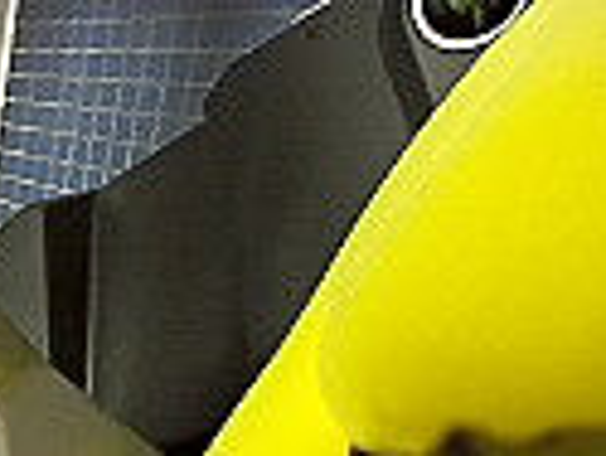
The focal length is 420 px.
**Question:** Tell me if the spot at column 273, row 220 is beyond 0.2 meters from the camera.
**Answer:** yes

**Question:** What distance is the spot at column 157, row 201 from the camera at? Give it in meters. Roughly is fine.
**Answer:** It's roughly 0.37 meters from the lens.

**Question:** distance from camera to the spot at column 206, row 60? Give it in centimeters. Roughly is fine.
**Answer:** I'd say 66 centimeters.

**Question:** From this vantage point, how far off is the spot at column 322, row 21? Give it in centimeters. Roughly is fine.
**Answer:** Somewhere near 25 centimeters.

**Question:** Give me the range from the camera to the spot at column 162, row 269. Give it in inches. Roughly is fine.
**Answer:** Depth: 14 inches.

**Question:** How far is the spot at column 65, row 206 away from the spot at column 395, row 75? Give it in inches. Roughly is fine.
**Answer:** It's about 13 inches.

